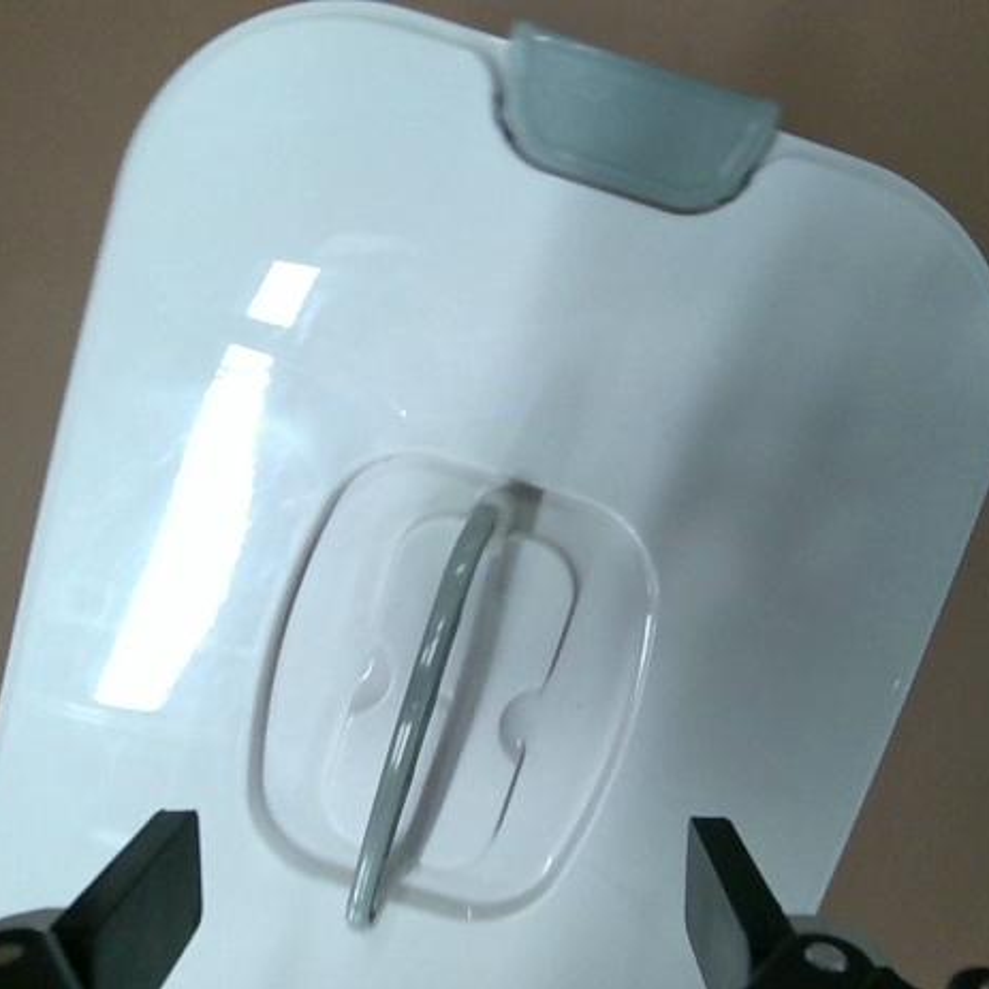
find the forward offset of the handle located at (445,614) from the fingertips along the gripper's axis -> To be level with the handle located at (445,614), the gripper must still advance 71 millimetres.
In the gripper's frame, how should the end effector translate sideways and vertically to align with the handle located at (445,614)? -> Aligning the claw with the handle located at (445,614) in the gripper's own frame takes 5 millimetres to the left and 30 millimetres up.
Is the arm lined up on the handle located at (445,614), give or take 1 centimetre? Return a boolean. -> false
